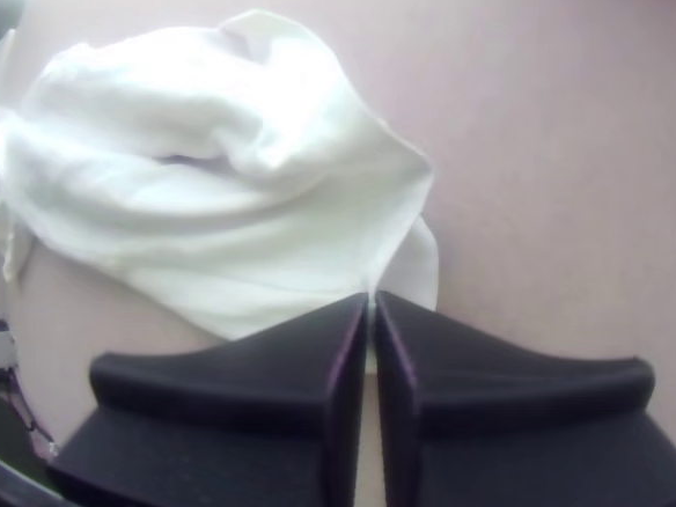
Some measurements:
Give the depth of pixel (114, 310) relative to the camera. Measure in centimetres. Return JSON.
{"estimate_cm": 25.5}
What's the distance from my viewpoint to pixel (228, 239)? Measure in centimetres. Return JSON.
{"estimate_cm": 15.4}
Along the viewing direction, how far away is pixel (81, 204)? Measure in centimetres. Return JSON.
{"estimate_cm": 18.7}
